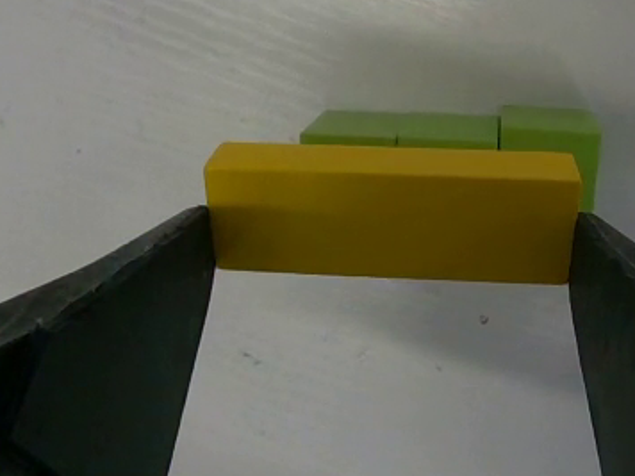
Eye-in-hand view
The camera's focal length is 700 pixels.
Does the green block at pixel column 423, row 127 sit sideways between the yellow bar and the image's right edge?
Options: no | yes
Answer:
yes
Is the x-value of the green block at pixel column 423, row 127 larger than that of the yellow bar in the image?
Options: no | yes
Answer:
yes
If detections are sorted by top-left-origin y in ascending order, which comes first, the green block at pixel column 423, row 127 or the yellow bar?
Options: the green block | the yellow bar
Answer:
the green block
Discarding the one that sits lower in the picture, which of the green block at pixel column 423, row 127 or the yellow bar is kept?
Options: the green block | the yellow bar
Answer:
the green block
